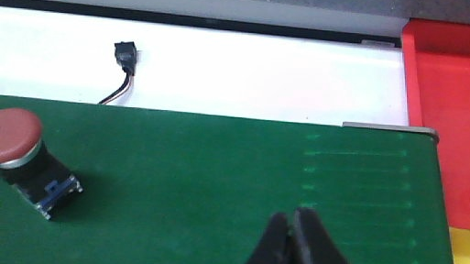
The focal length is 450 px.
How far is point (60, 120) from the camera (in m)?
0.356
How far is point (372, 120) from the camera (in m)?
0.459
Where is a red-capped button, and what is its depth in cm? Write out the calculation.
Position in the image: (21, 128)
Edges: (21, 108), (21, 157)
Size in the image = 157 - 108 = 49 px
Real size: about 3.1 cm
Distance from the camera = focal length * real size / size in the image = 450 * 3.1 / 49 = 28.5 cm
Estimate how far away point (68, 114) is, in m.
0.360
